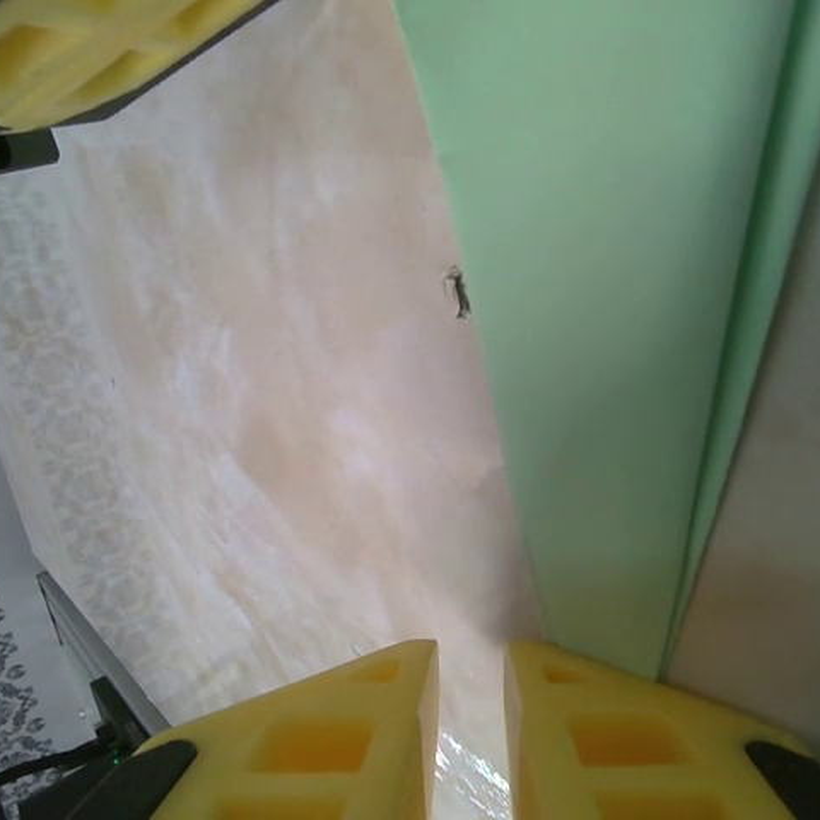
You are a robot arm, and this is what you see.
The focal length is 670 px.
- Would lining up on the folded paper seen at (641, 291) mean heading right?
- yep
